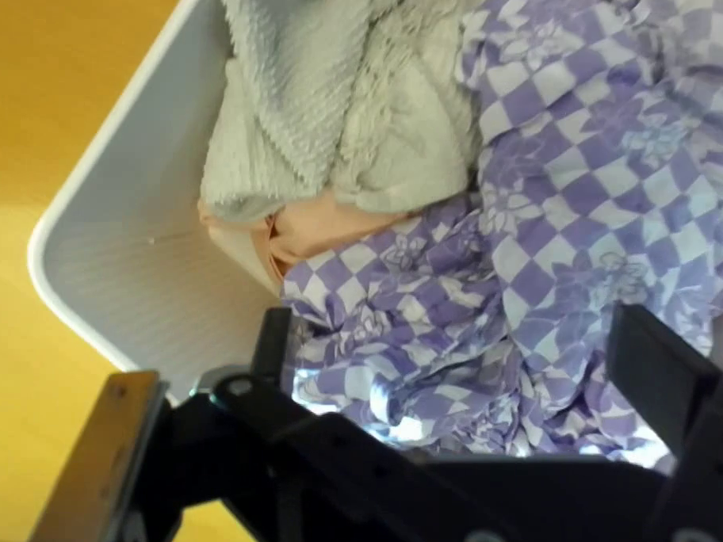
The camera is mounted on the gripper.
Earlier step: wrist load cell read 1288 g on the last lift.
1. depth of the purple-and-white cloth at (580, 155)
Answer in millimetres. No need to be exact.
253
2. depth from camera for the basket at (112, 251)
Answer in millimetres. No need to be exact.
290
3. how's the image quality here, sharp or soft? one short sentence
The image is a bit soft and grainy.
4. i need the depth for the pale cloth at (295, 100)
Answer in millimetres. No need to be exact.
257
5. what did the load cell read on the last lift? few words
1288 g
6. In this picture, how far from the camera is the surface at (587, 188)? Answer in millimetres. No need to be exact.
252
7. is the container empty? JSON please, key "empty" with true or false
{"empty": false}
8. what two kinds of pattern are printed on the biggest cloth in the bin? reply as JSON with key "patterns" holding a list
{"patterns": ["checkered", "floral"]}
